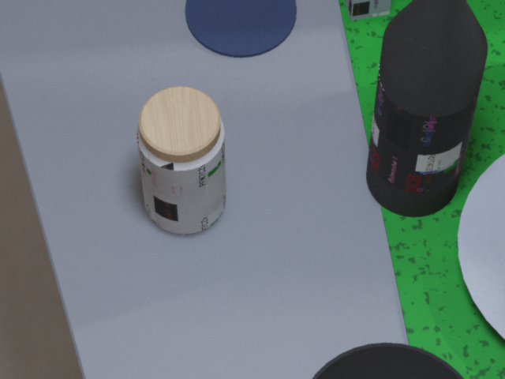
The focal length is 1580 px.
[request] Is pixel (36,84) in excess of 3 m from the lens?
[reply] no
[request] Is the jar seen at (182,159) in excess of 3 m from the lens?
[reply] no
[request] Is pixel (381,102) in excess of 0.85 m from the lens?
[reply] yes
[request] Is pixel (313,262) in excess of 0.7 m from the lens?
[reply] yes
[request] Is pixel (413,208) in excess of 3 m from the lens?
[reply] no
